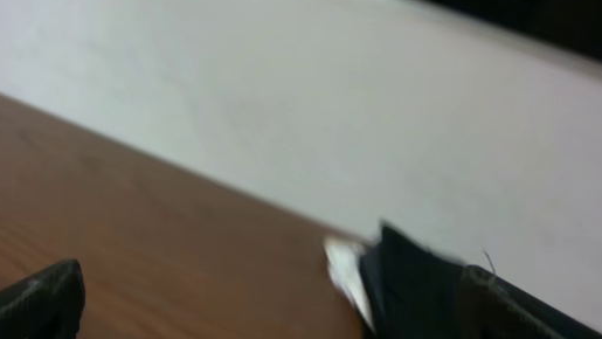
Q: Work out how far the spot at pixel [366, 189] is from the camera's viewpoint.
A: 24.3 in
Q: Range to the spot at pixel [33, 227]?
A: 15.1 in
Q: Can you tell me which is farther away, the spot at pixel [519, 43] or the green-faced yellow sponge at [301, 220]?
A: No green-faced yellow sponge in view, so I can't say.
